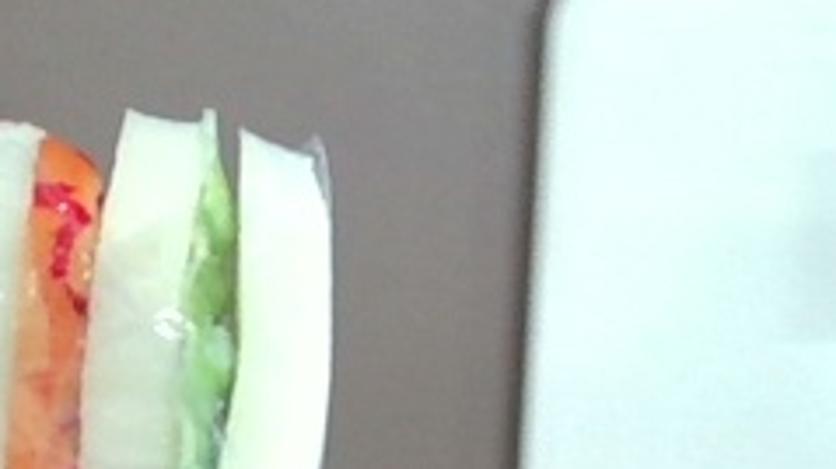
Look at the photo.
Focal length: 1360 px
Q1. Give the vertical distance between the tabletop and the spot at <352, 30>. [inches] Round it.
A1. 0 inches.

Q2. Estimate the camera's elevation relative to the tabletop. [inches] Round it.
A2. 20 inches.

